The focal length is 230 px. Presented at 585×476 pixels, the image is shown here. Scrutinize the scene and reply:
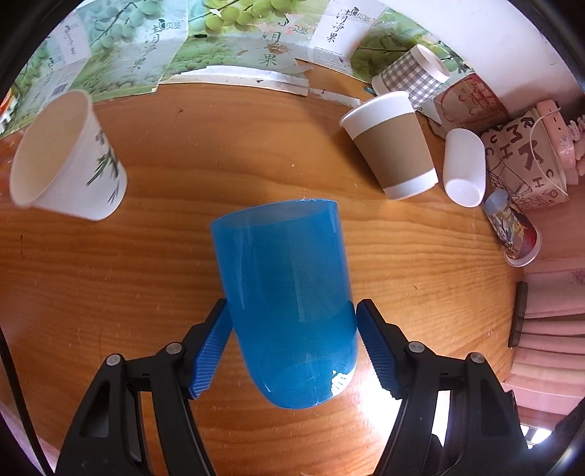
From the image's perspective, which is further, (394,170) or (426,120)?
(426,120)

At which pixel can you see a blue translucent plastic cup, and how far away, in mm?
[289, 304], 87 mm

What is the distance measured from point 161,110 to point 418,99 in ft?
0.888

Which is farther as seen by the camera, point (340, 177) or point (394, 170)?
point (340, 177)

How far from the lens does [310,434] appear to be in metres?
0.153

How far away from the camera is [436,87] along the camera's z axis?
0.166 metres

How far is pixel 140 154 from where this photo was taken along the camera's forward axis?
14.2cm

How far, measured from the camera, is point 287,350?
0.088 metres

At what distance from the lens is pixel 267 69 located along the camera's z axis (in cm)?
17.8

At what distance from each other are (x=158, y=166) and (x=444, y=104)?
0.412 metres

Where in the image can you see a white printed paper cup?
(66,157)

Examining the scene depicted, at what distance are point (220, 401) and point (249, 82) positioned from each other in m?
0.282

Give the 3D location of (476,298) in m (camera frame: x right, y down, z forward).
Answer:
(0.260, 0.076, 0.234)

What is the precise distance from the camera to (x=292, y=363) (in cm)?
8.9

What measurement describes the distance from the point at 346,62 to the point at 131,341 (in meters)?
0.373

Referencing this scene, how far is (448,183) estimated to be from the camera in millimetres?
208

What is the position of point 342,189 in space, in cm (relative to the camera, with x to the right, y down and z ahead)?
(4.2, -4.8, 18.6)

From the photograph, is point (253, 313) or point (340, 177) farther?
point (340, 177)

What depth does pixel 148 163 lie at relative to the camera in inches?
5.65
